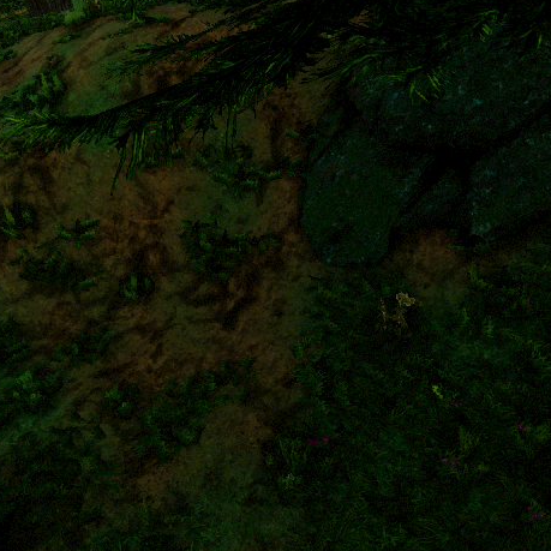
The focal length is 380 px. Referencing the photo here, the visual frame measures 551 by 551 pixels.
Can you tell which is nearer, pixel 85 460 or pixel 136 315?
pixel 85 460

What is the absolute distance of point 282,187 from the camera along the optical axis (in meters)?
7.03

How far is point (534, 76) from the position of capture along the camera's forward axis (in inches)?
213

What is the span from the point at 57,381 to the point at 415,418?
445 centimetres

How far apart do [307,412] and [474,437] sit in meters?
1.68

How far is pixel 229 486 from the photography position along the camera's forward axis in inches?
144

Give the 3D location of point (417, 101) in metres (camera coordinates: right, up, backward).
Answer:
(2.01, 2.51, -5.98)

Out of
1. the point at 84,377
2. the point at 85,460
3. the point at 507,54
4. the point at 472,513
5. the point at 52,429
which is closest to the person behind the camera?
the point at 472,513

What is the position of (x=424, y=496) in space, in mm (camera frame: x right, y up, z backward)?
(1331, -2020, -3586)

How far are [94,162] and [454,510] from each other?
721 centimetres

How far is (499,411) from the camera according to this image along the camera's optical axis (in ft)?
14.0

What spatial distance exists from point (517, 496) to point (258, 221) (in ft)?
16.5

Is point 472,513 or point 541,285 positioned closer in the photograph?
point 472,513

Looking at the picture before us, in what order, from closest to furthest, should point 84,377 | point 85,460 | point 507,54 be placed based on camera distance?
point 85,460
point 84,377
point 507,54

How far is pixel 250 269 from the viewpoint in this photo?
21.4ft

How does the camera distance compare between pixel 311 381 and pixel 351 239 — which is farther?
pixel 351 239

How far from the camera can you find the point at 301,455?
3711 mm

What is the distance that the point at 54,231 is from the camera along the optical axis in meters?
6.59

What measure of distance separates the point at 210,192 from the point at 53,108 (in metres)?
3.36

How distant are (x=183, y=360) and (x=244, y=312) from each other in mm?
1253

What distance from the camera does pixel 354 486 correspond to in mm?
3628

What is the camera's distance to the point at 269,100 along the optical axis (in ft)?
23.8

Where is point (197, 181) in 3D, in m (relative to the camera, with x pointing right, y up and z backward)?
(-1.48, 1.72, -7.09)
